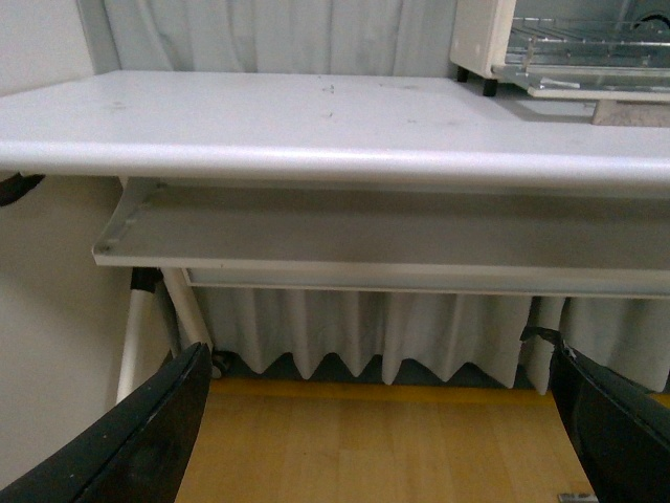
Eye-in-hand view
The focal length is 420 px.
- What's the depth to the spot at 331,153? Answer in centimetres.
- In this image, the depth of the spot at 331,153 is roughly 36.1 cm.
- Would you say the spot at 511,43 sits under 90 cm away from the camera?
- yes
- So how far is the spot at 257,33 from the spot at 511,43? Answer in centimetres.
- Taking depth into account, the spot at 257,33 and the spot at 511,43 are 39.9 cm apart.
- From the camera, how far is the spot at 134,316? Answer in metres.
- The camera is separated from the spot at 134,316 by 0.722 m.
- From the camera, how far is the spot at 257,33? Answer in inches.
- The depth of the spot at 257,33 is 27.1 in.
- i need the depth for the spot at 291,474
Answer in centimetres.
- The spot at 291,474 has a depth from the camera of 84.4 cm.
